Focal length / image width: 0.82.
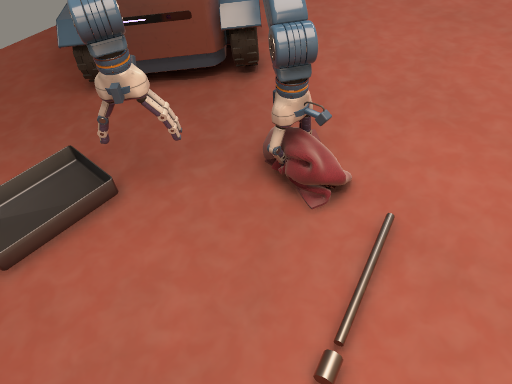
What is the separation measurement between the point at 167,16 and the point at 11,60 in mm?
681

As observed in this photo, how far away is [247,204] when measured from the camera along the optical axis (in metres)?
0.84

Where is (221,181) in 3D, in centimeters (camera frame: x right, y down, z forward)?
(-7.3, -2.2, 89.1)

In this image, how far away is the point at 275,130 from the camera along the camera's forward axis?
791 millimetres

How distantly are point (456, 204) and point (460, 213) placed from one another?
0.073 ft

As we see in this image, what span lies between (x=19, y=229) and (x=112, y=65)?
1.311 feet

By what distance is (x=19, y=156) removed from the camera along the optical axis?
101.8cm

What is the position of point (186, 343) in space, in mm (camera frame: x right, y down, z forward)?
(-107, 234, 649)

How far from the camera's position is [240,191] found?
86.5 cm

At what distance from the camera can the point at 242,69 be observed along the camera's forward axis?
1.20 metres

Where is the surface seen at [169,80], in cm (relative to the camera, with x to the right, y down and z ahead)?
(-24.6, -31.8, 119.8)

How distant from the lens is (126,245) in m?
0.80

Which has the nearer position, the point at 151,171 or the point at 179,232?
the point at 179,232

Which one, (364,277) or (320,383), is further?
(364,277)

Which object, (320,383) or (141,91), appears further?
(141,91)

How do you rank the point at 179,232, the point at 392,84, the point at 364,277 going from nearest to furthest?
the point at 364,277 → the point at 179,232 → the point at 392,84

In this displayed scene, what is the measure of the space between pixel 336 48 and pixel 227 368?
0.96 m

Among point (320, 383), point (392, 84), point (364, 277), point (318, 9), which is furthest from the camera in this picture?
point (318, 9)

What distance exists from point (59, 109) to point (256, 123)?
555 mm

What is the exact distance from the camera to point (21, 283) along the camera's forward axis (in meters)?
0.76

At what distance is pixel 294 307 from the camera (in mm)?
674

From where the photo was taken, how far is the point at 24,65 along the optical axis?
1348 mm

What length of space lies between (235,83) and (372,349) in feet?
2.58
